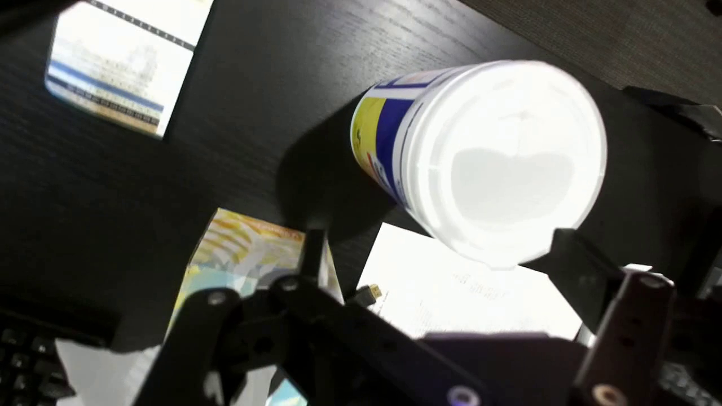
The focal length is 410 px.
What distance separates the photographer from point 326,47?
377mm

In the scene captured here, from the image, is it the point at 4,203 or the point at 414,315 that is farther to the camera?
the point at 414,315

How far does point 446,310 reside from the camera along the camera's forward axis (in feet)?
1.530

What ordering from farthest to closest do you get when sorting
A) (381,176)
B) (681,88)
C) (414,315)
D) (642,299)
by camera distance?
(681,88)
(414,315)
(381,176)
(642,299)

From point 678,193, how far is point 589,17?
951mm

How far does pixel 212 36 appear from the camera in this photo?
14.08 inches

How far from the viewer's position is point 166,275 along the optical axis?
400mm

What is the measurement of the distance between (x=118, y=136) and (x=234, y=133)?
0.098 metres

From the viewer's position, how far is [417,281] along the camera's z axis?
0.451 meters

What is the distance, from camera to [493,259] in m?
0.220

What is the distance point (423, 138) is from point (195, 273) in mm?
174

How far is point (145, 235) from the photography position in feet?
1.271

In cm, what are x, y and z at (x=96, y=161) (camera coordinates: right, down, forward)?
(-23.5, -3.7, 36.5)

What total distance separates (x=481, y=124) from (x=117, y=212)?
1.101ft

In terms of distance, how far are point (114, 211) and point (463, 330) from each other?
1.253 ft

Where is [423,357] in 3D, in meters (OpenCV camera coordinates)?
(0.011, 0.029, 0.079)

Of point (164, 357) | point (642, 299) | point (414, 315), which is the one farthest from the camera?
point (414, 315)

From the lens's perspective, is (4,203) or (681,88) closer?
(4,203)

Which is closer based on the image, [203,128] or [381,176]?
[381,176]

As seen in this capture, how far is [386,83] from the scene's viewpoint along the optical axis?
13.91 inches

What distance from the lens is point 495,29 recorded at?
401 millimetres

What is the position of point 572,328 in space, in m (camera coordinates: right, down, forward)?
(0.255, 0.152, 0.505)
